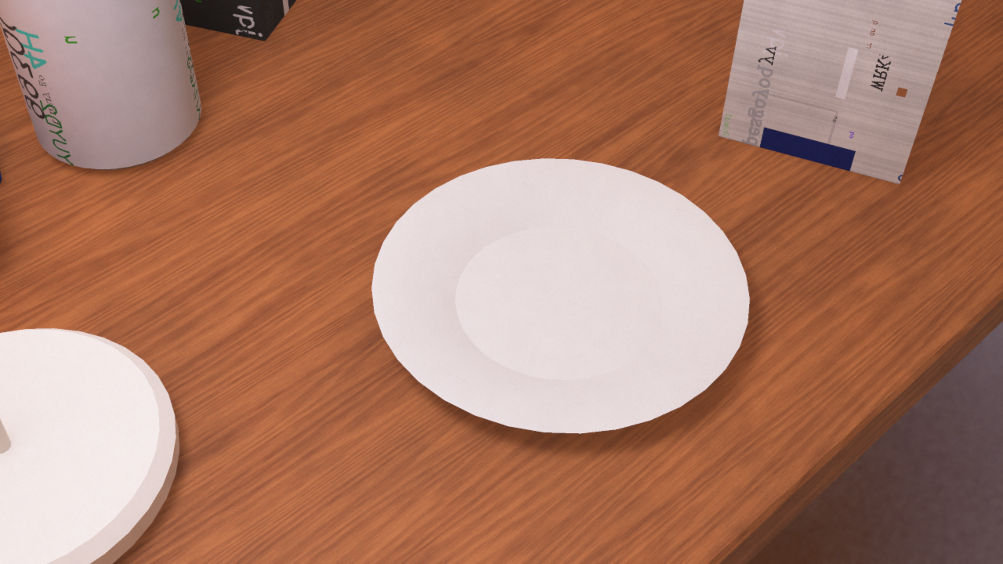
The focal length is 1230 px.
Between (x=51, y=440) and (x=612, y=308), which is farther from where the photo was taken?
(x=612, y=308)

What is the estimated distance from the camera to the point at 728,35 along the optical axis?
0.655 m

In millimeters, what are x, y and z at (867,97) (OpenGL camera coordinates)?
(163, 82, -549)

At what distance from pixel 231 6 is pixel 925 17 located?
1.111ft

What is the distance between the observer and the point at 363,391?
19.07 inches

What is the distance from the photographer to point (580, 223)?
0.545 m

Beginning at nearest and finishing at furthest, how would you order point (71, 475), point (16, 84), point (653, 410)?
point (71, 475) < point (653, 410) < point (16, 84)

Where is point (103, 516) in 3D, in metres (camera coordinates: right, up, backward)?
(-0.137, -0.080, -0.422)

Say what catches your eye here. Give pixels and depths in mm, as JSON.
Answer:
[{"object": "plate", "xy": [560, 295], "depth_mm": 516}]

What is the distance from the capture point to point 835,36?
0.534 m

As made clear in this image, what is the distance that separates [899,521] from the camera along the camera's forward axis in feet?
4.803

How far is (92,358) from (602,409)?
0.641ft

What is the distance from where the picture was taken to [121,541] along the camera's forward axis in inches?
16.62

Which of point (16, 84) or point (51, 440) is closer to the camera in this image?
point (51, 440)

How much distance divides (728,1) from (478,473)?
340 millimetres

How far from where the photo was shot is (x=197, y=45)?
2.099 ft

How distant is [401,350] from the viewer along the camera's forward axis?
18.90 inches

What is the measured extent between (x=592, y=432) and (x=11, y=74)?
36.3 cm
